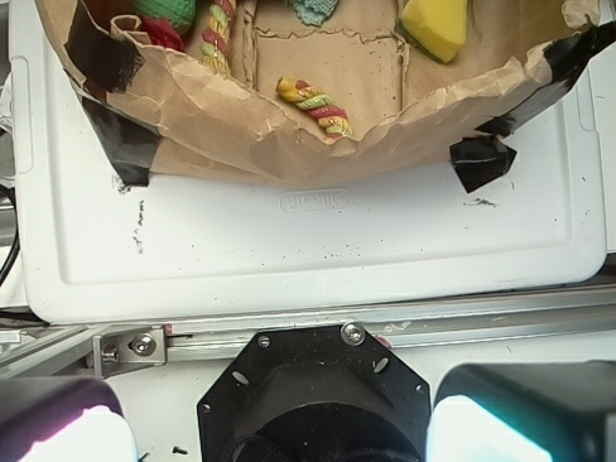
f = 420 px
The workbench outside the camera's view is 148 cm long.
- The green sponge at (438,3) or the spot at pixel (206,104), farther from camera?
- The green sponge at (438,3).
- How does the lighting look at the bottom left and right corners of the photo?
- Very bright and washed out
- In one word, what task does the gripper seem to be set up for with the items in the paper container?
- Picking
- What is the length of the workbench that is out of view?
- The workbench is 148 cm long.
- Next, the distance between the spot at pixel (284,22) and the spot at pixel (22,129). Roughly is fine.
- 209 mm.
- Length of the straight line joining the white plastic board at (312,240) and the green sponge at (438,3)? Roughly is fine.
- 176 mm.
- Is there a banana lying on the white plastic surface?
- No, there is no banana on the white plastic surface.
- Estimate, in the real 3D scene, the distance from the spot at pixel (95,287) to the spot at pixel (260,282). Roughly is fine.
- 120 mm.
